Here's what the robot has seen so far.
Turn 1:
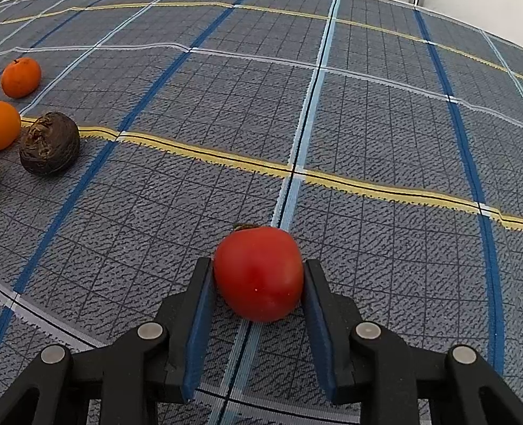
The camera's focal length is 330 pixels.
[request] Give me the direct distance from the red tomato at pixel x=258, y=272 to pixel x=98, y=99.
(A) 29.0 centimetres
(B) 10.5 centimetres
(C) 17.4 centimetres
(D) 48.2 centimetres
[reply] C
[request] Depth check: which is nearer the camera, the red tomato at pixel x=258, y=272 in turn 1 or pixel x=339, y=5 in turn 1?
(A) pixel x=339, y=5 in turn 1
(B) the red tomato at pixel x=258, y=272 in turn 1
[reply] B
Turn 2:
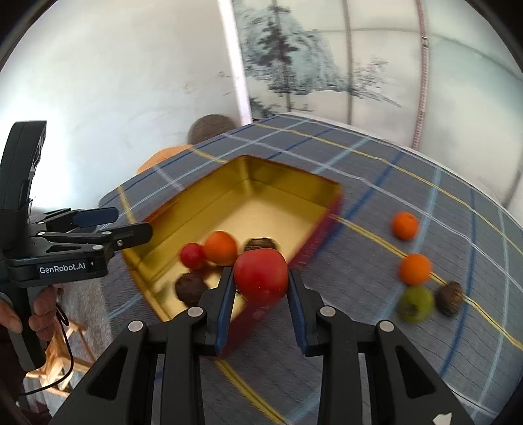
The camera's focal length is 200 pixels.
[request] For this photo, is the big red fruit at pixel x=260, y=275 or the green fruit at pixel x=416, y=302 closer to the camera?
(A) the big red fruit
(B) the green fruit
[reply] A
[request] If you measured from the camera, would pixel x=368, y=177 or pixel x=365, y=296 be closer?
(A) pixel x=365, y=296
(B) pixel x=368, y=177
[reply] A
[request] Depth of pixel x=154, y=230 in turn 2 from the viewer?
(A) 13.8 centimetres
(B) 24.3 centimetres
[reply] B
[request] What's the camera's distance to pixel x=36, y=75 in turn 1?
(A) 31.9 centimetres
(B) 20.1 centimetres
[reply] B
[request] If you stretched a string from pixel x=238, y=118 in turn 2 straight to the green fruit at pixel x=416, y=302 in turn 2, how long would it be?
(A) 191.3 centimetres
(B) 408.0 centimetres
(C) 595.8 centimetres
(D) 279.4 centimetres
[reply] A
